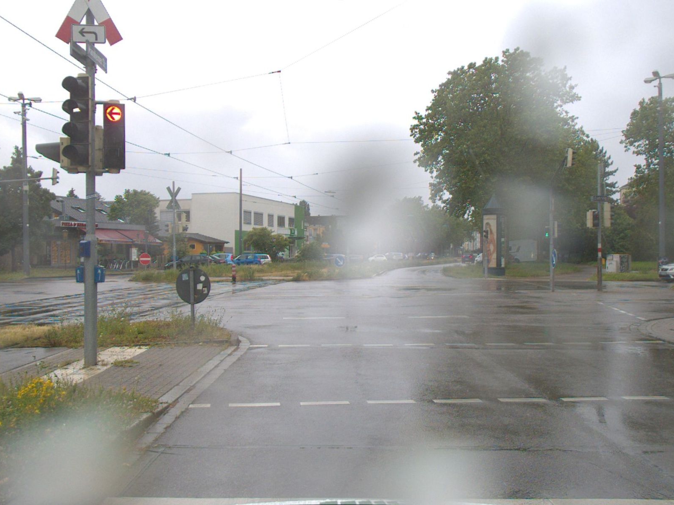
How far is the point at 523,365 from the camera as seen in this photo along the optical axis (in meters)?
9.17

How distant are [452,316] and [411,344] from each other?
4914mm

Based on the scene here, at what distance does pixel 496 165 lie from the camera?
49.1 metres

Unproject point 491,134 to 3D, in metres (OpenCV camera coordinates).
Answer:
(11.06, -8.10, 48.64)

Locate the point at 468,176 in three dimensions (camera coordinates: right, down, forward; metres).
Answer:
(9.54, -5.24, 49.24)

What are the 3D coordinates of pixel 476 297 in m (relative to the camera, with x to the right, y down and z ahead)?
(4.31, 1.34, 21.03)

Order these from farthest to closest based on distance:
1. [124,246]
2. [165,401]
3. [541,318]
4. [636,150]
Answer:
1. [124,246]
2. [636,150]
3. [541,318]
4. [165,401]

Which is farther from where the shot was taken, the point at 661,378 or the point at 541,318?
the point at 541,318

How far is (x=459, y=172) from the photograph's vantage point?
49500 mm

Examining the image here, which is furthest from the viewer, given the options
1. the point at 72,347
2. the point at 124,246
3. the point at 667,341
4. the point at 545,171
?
the point at 124,246

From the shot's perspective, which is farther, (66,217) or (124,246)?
(124,246)

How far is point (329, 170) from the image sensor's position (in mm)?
35851

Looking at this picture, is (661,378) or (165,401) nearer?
(165,401)

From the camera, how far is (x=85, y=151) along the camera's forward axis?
8.59 m

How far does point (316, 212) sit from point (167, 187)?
8.89 metres

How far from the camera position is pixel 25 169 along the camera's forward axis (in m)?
42.0

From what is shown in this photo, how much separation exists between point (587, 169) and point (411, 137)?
1362cm

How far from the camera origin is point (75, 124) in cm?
857

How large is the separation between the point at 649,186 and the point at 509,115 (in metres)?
11.3

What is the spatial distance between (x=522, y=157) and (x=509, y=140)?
403cm

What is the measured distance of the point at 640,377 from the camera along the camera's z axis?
27.3ft

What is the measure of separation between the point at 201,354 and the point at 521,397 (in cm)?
470

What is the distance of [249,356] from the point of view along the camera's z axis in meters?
9.66
